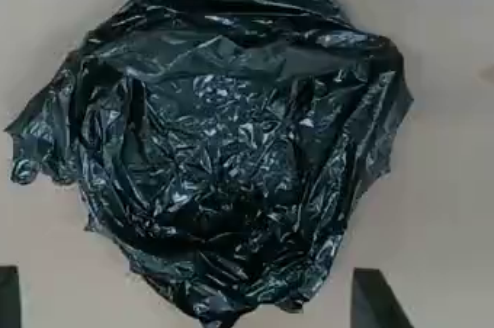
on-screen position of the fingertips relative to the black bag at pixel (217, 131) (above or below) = below
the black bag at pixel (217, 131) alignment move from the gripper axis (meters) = 0.001 left, 0.044 down
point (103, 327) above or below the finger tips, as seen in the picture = below
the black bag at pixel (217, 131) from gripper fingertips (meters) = 0.444
